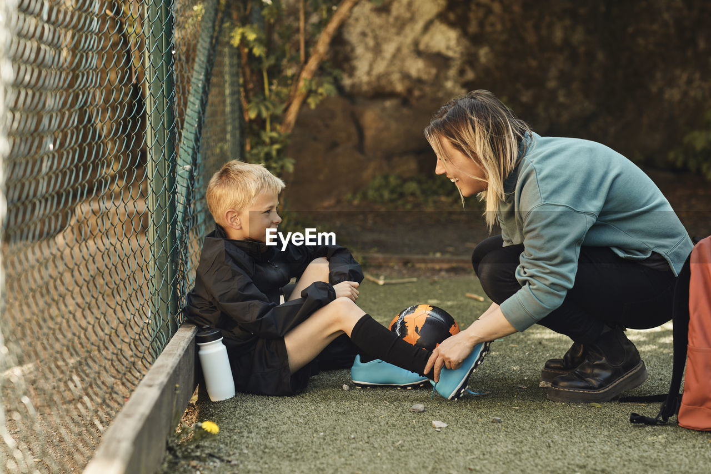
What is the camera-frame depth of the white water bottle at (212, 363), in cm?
286.5
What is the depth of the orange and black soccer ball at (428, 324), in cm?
307.4
